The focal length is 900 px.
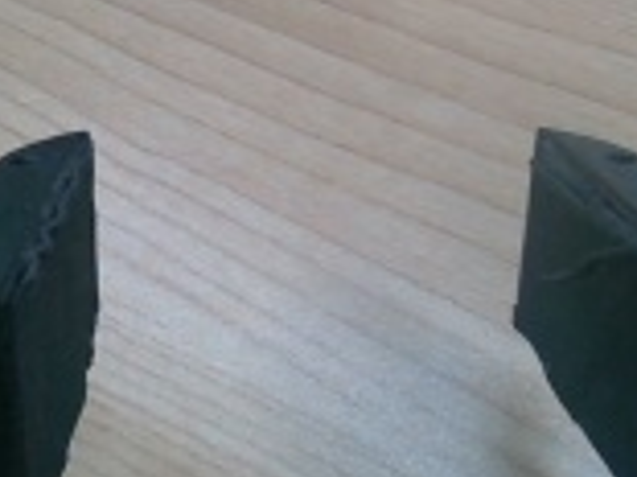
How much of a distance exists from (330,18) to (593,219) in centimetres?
9.5

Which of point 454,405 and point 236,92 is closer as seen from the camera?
point 454,405

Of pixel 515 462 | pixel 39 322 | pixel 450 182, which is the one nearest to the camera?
pixel 39 322

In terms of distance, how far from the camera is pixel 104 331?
0.139m

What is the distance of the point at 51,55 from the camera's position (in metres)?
0.170

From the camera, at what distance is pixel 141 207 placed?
14.9cm

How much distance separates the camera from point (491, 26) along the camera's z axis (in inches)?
6.47

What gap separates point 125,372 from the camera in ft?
0.440

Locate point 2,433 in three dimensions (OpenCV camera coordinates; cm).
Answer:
(-2.5, 1.5, 7.0)

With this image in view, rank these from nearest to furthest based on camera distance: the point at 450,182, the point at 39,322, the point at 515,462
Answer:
the point at 39,322 < the point at 515,462 < the point at 450,182

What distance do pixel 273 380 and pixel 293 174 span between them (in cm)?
3.6

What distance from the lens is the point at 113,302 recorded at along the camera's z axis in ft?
0.462

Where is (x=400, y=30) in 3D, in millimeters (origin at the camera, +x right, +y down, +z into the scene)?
(15, -39, 166)

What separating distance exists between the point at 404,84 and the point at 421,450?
0.065 metres

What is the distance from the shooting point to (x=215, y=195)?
0.491ft

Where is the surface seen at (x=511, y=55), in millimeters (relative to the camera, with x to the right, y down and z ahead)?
(34, -33, 160)

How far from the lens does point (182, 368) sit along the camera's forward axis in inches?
5.28

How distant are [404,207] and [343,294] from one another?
0.72 inches

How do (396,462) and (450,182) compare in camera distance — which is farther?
(450,182)

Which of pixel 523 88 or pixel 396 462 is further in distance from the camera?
pixel 523 88

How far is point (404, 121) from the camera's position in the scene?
155 mm

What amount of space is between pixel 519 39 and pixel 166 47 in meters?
0.066

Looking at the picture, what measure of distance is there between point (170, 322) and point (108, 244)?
1.9 cm
